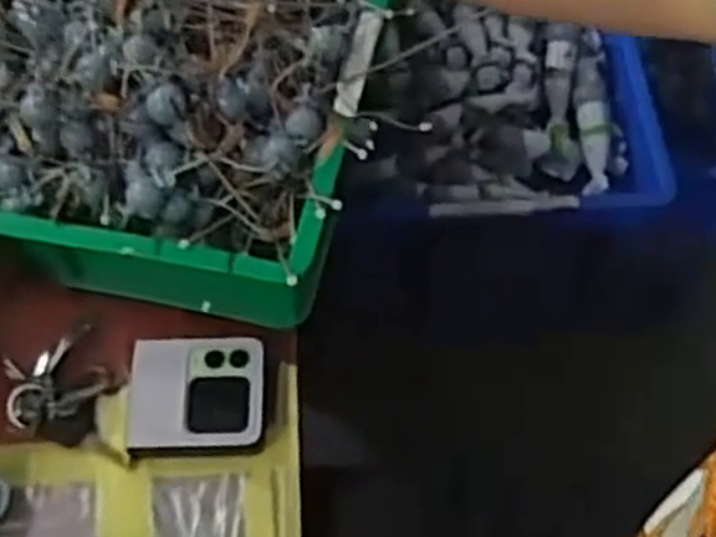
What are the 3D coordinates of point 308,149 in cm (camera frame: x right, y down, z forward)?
(-3.4, -8.1, 67.2)

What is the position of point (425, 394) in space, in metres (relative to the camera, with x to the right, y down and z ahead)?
(0.089, 0.166, 1.314)

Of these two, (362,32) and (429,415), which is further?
(429,415)

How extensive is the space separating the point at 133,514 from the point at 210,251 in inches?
6.76

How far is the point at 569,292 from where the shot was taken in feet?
4.331

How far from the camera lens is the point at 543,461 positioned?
1335 millimetres

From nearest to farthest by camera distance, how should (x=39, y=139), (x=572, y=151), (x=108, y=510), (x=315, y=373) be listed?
(x=108, y=510) < (x=39, y=139) < (x=572, y=151) < (x=315, y=373)

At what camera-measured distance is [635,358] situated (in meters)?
1.342

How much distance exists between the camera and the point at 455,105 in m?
1.113

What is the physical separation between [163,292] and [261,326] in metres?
0.075

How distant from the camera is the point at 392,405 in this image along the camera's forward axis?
130.4 cm

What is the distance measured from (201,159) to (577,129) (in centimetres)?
57.3

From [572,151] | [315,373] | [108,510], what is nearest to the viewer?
[108,510]

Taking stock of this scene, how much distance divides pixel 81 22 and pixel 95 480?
32.0cm

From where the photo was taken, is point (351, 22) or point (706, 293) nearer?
point (351, 22)

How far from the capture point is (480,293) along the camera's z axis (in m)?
1.305

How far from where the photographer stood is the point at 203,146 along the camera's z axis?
671mm

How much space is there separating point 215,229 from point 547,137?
55.1 centimetres

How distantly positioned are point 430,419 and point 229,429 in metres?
0.706

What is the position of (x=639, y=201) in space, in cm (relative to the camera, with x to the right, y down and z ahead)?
(29.3, -6.9, 104.1)

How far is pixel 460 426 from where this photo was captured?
4.337ft

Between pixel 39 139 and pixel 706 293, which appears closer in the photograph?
pixel 39 139

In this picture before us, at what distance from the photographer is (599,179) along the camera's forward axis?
1115mm
